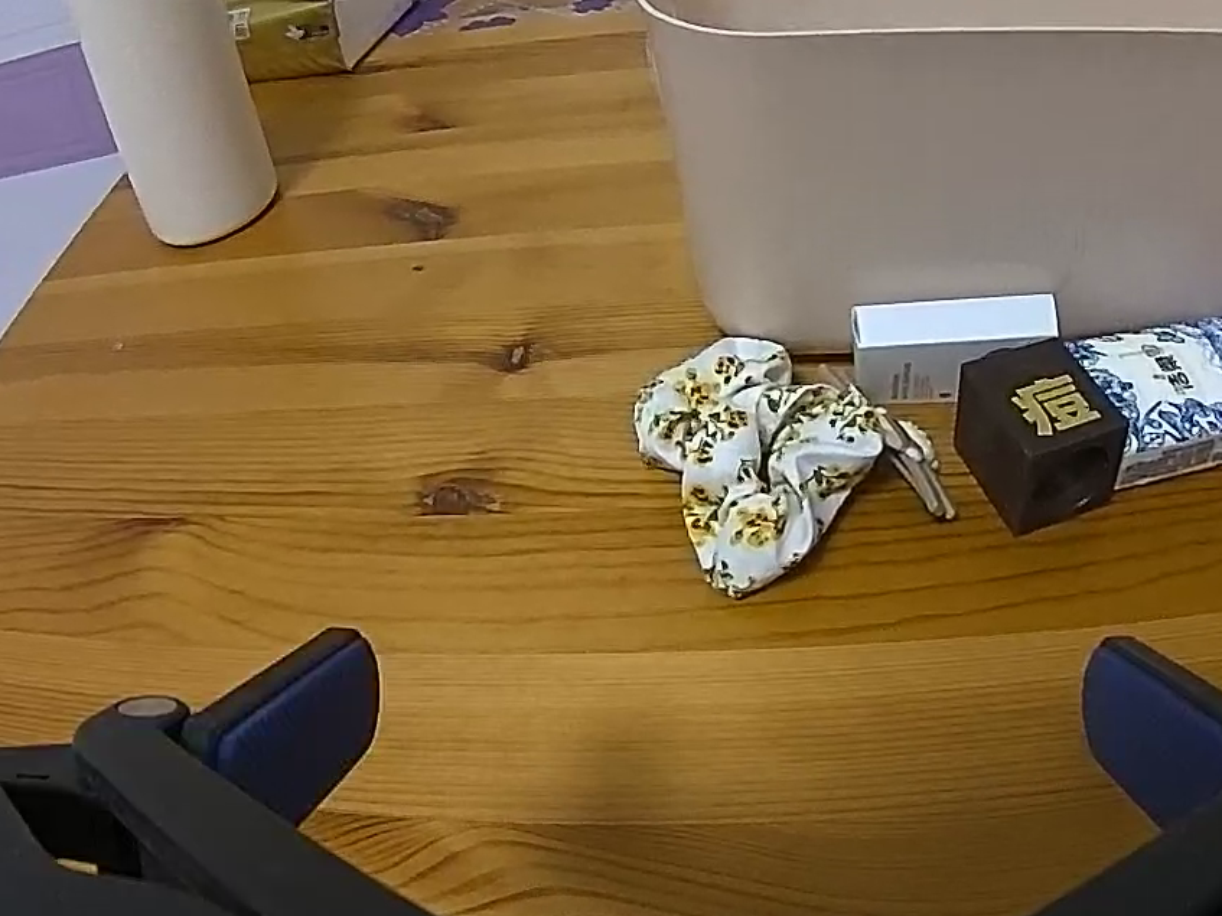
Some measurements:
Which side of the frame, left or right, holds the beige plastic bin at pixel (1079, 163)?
right
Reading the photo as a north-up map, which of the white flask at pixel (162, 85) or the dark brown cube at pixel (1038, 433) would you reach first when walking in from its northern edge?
the white flask
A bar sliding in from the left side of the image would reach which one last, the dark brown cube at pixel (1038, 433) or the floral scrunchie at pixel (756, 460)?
the dark brown cube
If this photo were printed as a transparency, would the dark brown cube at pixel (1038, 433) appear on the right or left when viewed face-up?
right
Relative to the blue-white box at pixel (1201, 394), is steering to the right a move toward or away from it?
toward
